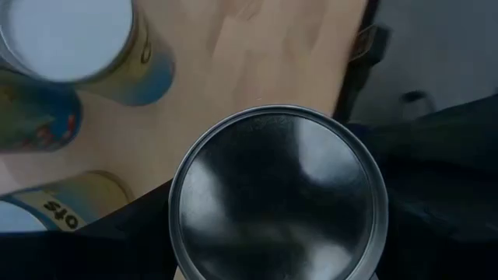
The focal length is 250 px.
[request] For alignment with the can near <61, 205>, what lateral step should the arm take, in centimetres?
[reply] left: 11.7cm
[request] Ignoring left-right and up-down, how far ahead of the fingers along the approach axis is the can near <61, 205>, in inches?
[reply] 0.9in
